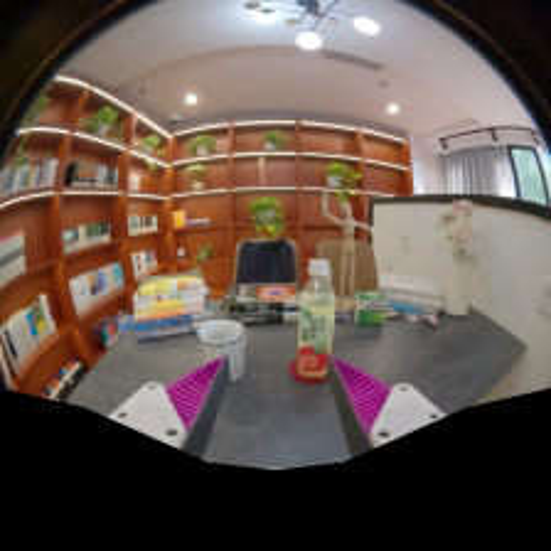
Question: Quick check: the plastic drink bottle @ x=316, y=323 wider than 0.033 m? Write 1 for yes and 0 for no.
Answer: 1

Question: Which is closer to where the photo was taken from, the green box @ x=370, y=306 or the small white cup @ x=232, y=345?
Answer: Looking at the green box @ x=370, y=306 and the small white cup @ x=232, y=345, what sits nearer the lens is the small white cup.

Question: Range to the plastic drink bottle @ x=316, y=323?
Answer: The plastic drink bottle @ x=316, y=323 is at a depth of 32 cm.

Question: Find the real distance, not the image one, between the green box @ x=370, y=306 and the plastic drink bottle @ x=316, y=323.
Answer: The direct distance between the green box @ x=370, y=306 and the plastic drink bottle @ x=316, y=323 works out to 28 cm.

